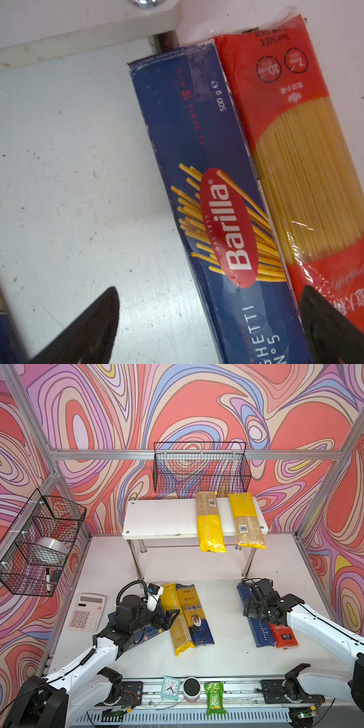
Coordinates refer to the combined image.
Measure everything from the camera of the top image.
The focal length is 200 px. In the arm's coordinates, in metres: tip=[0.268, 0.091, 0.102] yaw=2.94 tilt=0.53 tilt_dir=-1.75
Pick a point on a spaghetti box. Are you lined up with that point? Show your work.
Spaghetti box: at (195, 126)
Spot straight below the gripper: (205, 258)
Error right in the image ~ -0.009 m
Error up in the image ~ 0.092 m
Image right, in the arm's axes = (cos(yaw), sin(yaw)) = (cos(2.94), sin(2.94)) = (-0.980, 0.200)
Image up, in the arm's axes = (-sin(yaw), cos(yaw)) = (-0.200, -0.980)
Move = error right * image right + error up * image up = -0.009 * (-0.980, 0.200) + 0.092 * (-0.200, -0.980) = (-0.010, -0.092) m
New position = tip + move = (0.268, 0.091) + (-0.010, -0.092) = (0.258, -0.001) m
Length of the move = sqrt((-0.010)**2 + (-0.092)**2) = 0.093 m
Lined up (within 0.02 m)? 0.093 >= 0.02, so no
